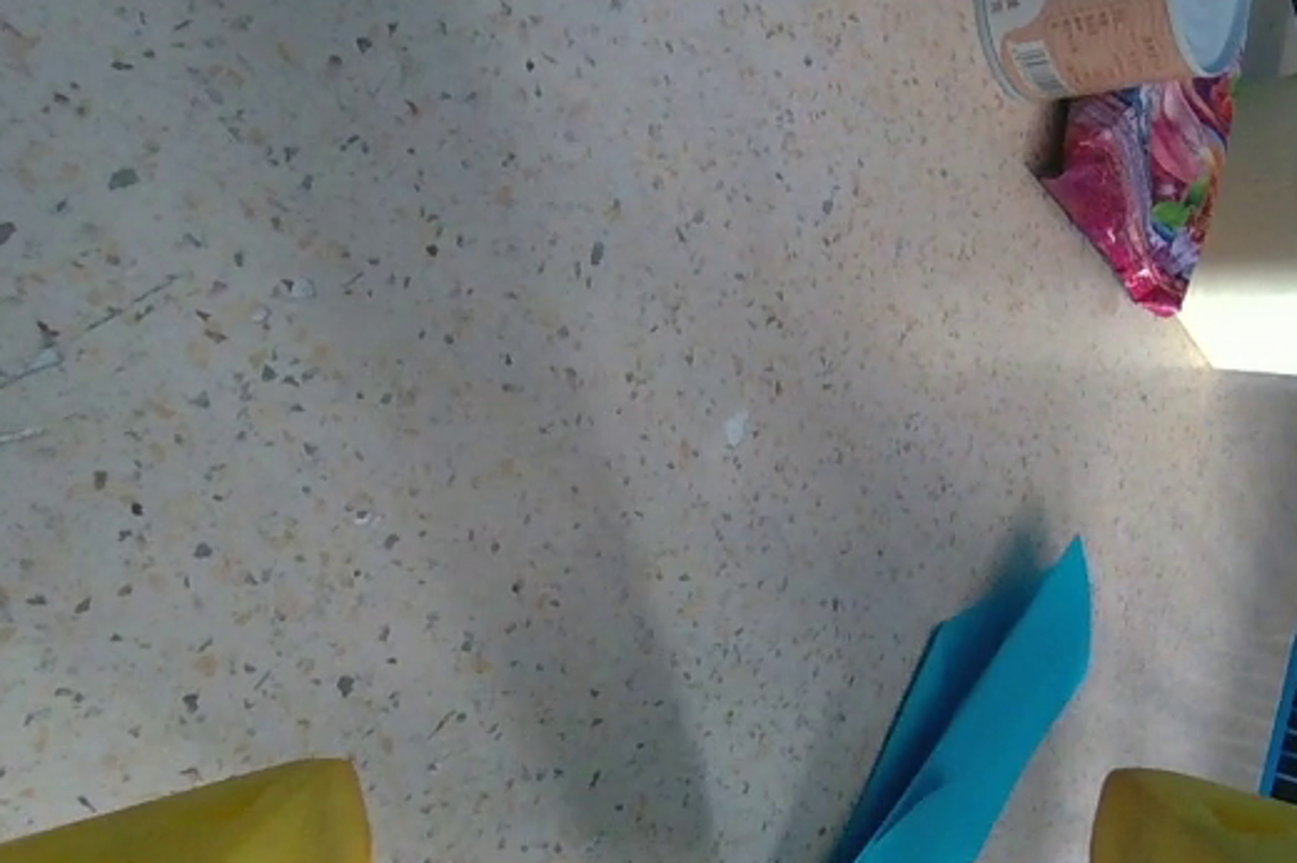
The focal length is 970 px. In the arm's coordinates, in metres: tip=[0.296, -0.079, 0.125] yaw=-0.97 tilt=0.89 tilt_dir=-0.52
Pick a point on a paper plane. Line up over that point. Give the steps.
Paper plane: pixel (976, 752)
Going straight down, the gripper lands at: (244, 596)
Offset right in the picture ≈ 0.245 m
Offset up in the picture ≈ -0.105 m
Picture right, in the arm's axes = (cos(yaw), sin(yaw)) = (cos(-0.97), sin(-0.97)) = (0.565, -0.825)
Picture up, in the arm's axes = (-sin(yaw), cos(yaw)) = (0.825, 0.565)
Move = offset right × picture right + offset up × picture up = 0.245 × (0.565, -0.825) + (-0.105) × (0.825, 0.565) = (0.052, -0.261) m
New position = tip + move = (0.296, -0.079) + (0.052, -0.261) = (0.348, -0.340) m
Distance to move = √(0.052² + (-0.261)²) = 0.266 m
Lined up before moving (within 0.02 m)? 0.266 ≥ 0.02, so no
